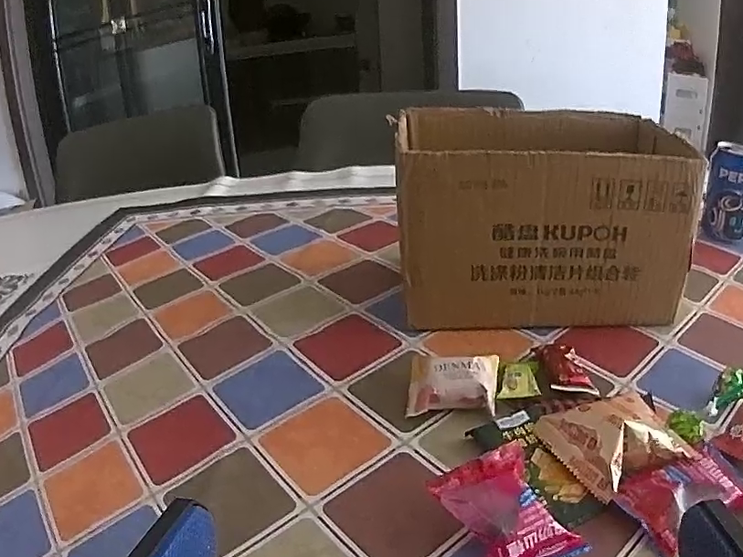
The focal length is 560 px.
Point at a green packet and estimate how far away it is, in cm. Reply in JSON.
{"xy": [572, 504], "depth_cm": 30.0}
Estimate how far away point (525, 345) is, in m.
0.440
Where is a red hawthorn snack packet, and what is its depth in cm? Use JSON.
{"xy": [491, 496], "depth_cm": 27.6}
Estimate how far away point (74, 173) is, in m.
0.886
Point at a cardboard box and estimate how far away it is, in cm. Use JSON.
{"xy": [557, 219], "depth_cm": 39.8}
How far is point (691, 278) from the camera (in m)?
0.530
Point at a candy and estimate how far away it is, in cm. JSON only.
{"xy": [445, 384], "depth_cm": 36.5}
